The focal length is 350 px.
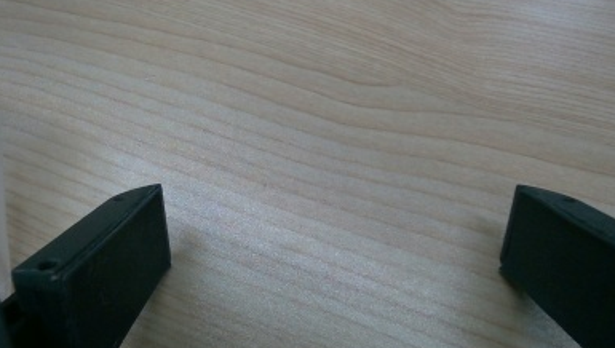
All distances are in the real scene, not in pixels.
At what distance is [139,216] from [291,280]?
4.7cm

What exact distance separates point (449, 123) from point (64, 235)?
114 millimetres

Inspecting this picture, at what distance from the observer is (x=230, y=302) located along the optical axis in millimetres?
97

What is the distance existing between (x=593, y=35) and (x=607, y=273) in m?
0.121

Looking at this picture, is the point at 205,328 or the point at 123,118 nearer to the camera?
the point at 205,328

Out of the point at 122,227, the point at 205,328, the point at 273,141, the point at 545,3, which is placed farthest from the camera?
the point at 545,3

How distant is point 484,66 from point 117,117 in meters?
0.137

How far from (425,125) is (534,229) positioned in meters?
0.054

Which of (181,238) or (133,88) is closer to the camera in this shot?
(181,238)

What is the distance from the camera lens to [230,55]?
0.133 m

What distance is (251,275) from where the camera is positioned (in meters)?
0.101

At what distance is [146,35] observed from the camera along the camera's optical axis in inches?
5.44

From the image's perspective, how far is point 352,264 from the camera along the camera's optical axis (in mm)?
102

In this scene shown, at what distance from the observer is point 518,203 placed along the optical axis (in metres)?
0.080

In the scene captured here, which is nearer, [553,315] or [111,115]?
[553,315]

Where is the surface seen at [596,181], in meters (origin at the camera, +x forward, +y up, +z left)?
(0.113, -0.002, -0.094)

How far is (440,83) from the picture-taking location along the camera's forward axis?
12.7cm

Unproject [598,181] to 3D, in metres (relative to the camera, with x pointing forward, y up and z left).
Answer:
(0.113, -0.002, -0.094)

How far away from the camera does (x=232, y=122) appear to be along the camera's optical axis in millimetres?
122

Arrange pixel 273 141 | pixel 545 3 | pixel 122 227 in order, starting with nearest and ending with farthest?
1. pixel 122 227
2. pixel 273 141
3. pixel 545 3

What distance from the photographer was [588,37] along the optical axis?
13.7 cm

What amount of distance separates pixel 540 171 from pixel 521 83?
35mm

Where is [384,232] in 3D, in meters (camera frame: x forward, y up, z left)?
(0.106, -0.018, -0.023)
